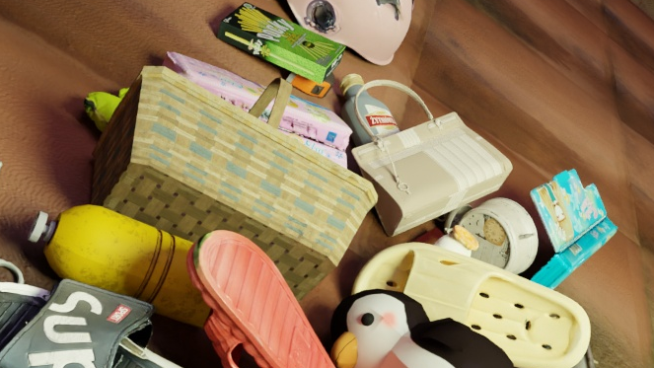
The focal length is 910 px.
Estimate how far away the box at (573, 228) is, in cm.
126.1
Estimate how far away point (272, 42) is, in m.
1.181
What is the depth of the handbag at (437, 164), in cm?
115.7
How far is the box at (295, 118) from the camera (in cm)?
105.6
